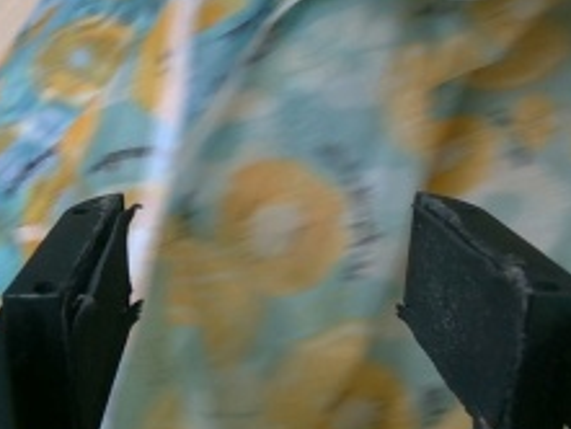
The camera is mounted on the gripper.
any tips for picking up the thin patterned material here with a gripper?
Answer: pinch a raised fold or edge gently and lift slowly so it doesn't slip or snag.
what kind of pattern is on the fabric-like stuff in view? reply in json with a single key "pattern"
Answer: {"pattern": "floral"}
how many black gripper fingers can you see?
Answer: two fingers
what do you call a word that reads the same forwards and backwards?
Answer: it's called a palindrome, like "level".
Any idea how far the spot at (x=189, y=94) is from the cloth at (x=285, y=233)? Reply in plain English.
Answer: Estimated: 7.8 cm.
